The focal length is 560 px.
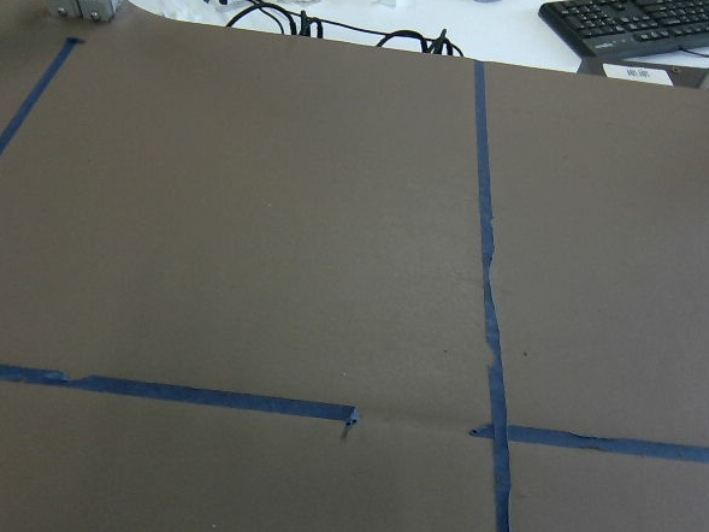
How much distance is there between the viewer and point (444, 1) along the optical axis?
0.83 meters

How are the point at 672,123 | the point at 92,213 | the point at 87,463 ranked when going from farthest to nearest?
the point at 672,123 > the point at 92,213 > the point at 87,463

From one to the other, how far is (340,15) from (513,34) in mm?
249

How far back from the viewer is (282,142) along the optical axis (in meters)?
0.48

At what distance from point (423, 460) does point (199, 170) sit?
28.4 centimetres

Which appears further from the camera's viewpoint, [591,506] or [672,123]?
[672,123]

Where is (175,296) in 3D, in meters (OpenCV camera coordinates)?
(-0.123, 0.021, 0.381)

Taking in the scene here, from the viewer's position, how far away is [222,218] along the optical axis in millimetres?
427

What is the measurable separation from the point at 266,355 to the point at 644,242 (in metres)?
0.32

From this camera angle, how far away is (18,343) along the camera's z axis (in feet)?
1.15

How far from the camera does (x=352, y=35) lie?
761mm

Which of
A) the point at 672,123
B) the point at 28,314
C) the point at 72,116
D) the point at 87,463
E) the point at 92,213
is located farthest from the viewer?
the point at 672,123

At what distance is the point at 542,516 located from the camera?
320 millimetres

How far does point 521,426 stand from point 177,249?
0.872 ft

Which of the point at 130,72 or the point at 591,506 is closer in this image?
the point at 591,506

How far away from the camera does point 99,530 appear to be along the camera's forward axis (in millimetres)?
292

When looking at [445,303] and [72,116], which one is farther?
[72,116]

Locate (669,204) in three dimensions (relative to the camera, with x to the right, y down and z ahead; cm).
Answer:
(27.4, -5.4, 48.6)

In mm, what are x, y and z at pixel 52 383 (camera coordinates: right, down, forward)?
(-184, 72, 336)

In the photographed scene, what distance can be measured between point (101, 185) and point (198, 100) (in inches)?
4.93

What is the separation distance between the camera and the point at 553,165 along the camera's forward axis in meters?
0.50

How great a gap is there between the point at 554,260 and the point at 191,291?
27.4 cm

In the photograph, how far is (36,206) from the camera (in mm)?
415
